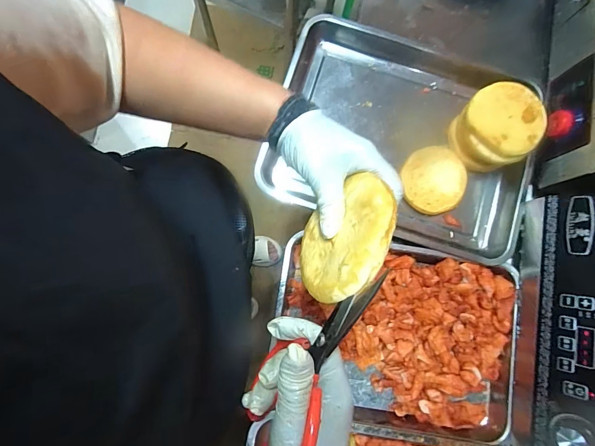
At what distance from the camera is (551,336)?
0.491 m

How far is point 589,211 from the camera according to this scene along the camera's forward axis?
1.603ft

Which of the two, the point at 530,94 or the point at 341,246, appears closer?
the point at 341,246

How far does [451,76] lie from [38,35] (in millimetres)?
637

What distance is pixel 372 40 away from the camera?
62.1 centimetres

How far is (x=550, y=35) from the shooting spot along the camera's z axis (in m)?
0.664

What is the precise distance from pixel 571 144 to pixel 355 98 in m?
0.353

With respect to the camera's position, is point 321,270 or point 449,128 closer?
point 321,270

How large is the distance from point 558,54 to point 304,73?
0.456 meters

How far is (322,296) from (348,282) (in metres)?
0.028

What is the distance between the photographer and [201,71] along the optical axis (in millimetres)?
302

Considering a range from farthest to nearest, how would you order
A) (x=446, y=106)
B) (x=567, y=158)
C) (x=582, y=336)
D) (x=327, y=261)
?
(x=446, y=106) → (x=567, y=158) → (x=582, y=336) → (x=327, y=261)

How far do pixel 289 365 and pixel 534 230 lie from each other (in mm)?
518

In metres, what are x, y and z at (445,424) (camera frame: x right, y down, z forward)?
(0.226, 0.309, 0.528)

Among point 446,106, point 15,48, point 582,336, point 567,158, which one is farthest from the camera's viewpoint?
point 446,106

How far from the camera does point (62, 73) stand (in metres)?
0.240

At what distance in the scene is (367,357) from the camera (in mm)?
540

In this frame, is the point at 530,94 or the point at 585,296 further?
the point at 530,94

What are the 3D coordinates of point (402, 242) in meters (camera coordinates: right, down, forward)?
(0.170, 0.032, 0.561)

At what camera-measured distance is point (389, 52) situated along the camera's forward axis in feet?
2.069

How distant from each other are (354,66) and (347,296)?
506mm

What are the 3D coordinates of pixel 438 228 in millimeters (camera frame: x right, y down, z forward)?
(241, 9, 594)

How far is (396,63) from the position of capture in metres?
0.635
